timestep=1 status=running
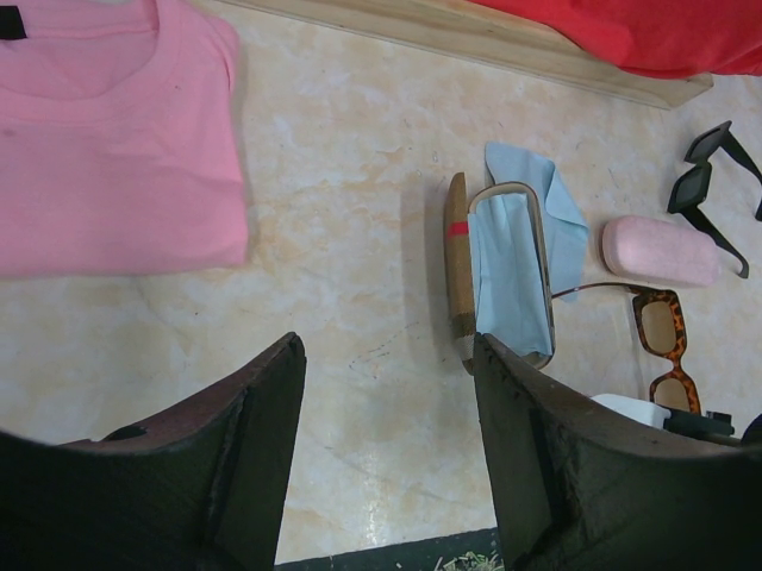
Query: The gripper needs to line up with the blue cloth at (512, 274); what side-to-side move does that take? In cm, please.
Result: 10.0 cm to the right
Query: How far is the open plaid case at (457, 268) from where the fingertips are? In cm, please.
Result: 20.0 cm
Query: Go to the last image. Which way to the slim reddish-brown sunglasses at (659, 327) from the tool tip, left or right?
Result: Right
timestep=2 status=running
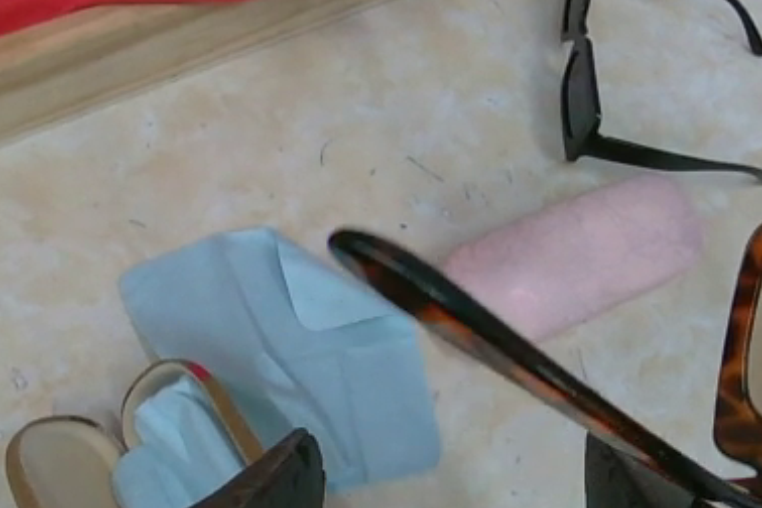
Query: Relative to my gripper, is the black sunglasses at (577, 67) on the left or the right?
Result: Right
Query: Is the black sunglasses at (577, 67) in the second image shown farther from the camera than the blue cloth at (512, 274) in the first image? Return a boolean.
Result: True
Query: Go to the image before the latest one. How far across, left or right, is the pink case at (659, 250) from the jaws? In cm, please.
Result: 26.7 cm to the right
